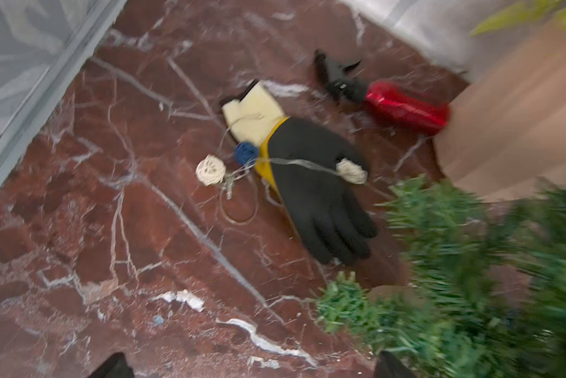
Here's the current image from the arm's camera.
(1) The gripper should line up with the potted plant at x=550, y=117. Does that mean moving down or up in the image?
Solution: Up.
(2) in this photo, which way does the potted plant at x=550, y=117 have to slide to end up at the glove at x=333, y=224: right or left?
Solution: Left.
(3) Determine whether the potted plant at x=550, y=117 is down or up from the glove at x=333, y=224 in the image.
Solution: Up.
